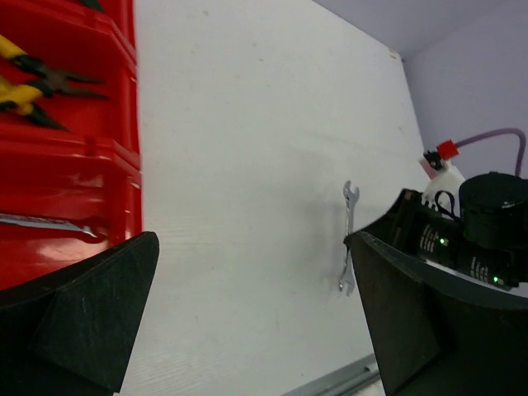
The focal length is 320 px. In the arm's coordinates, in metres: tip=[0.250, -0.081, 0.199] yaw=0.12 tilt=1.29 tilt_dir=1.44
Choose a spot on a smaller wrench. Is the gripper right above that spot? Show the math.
Smaller wrench: pixel (347, 280)
Where the gripper would land: (115, 274)
Error right in the image ~ 0.344 m
Error up in the image ~ 0.009 m
Image right, in the arm's axes = (cos(yaw), sin(yaw)) = (cos(0.12), sin(0.12)) = (0.993, 0.120)
Image up, in the arm's axes = (-sin(yaw), cos(yaw)) = (-0.120, 0.993)
Move = error right * image right + error up * image up = 0.344 * (0.993, 0.120) + 0.009 * (-0.120, 0.993) = (0.341, 0.050) m
Target = tip + move = (0.250, -0.081) + (0.341, 0.050) = (0.591, -0.031) m
Distance to move = sqrt(0.341**2 + 0.050**2) = 0.345 m
Lined up (within 0.02 m)? 0.345 >= 0.02, so no
